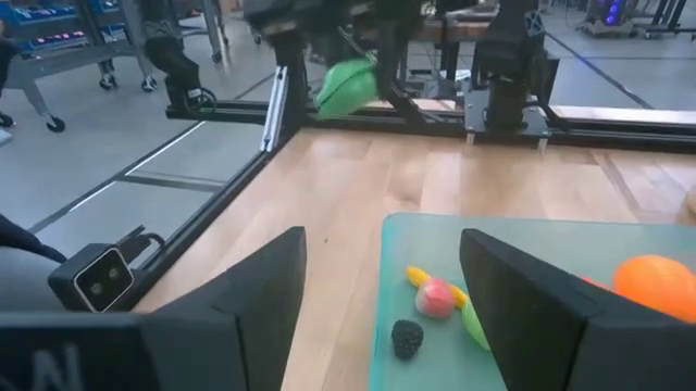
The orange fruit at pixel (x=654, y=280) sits 0.26 m from the gripper's fingertips.
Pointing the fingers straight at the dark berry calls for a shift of 0.03 m to the right and 0.13 m down.
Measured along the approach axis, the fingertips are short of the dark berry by 0.11 m.
